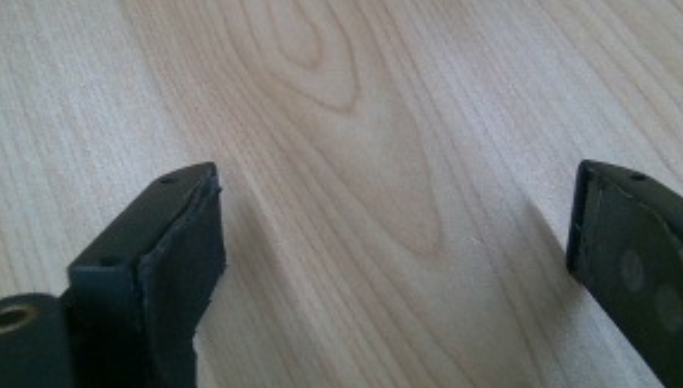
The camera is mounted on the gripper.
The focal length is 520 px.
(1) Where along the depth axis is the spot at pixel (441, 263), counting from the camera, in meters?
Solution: approximately 0.11 meters
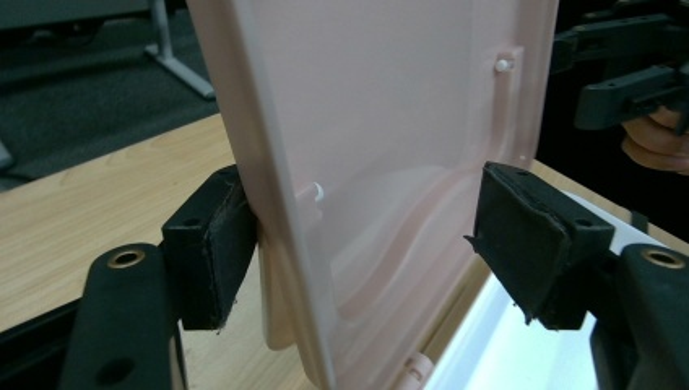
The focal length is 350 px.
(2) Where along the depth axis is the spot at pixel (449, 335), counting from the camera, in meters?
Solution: approximately 0.28 meters
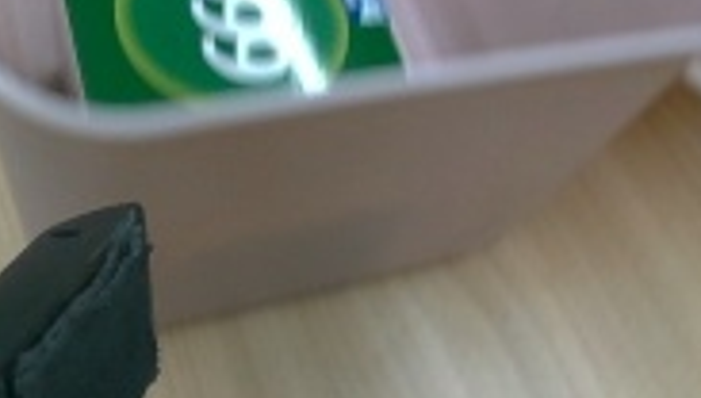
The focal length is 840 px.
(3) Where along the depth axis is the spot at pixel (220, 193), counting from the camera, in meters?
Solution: approximately 0.17 meters
